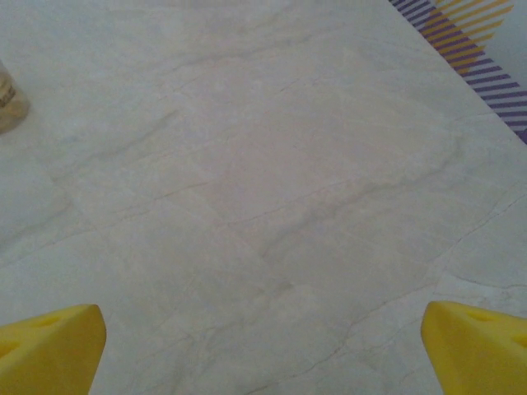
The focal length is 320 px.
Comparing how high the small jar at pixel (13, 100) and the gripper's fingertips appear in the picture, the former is higher.
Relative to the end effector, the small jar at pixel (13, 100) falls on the left.
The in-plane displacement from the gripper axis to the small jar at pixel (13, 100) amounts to 6.7 in left and 1.4 in up.
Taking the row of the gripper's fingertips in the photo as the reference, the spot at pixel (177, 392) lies below it.
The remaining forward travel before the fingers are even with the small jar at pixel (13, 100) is 6.1 in.
